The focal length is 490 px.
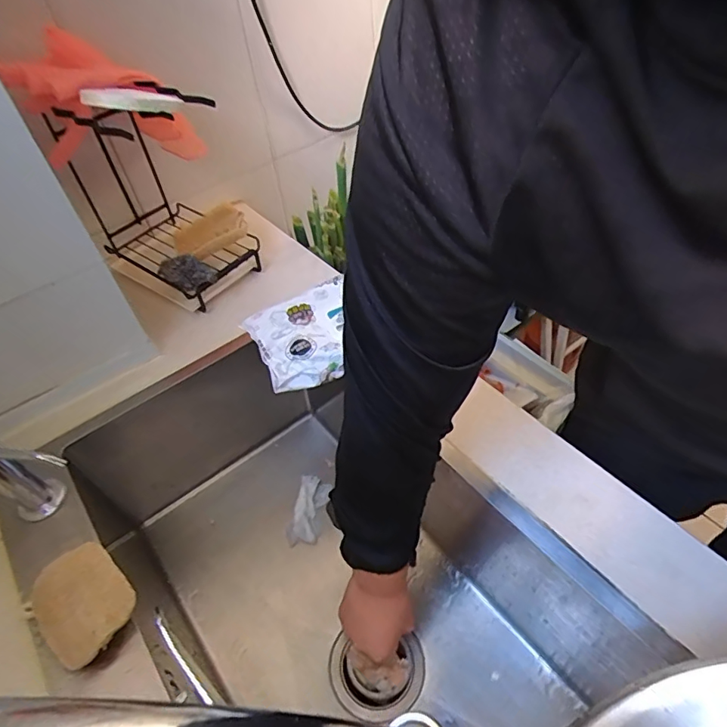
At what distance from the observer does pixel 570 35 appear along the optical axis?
0.529ft

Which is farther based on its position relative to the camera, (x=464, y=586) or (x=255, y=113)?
(x=255, y=113)

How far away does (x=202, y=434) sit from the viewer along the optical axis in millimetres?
687

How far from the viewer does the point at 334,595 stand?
63.2 centimetres

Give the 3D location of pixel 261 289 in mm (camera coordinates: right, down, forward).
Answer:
(-153, -110, 732)

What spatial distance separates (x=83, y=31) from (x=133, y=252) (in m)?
0.288

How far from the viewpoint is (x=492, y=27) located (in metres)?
0.167

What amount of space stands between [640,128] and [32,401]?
0.628 m

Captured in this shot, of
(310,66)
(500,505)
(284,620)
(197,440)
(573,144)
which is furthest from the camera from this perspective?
(310,66)

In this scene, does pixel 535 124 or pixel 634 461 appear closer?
pixel 535 124

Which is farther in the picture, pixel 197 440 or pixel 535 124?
pixel 197 440

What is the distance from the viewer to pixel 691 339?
0.201 metres

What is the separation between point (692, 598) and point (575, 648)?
0.139 metres

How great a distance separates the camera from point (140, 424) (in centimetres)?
60.4

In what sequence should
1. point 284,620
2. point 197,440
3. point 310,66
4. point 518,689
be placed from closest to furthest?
point 518,689, point 284,620, point 197,440, point 310,66

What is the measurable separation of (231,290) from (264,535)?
353mm

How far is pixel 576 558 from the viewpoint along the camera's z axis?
1.437ft

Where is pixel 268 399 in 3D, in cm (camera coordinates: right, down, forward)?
(-14.4, 5.5, 74.5)

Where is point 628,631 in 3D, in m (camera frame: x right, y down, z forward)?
(0.216, 0.219, 0.400)

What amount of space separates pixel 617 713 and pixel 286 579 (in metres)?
0.453

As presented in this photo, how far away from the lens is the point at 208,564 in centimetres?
66.0

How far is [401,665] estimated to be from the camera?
22.24 inches

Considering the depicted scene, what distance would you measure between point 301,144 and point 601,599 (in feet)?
2.739
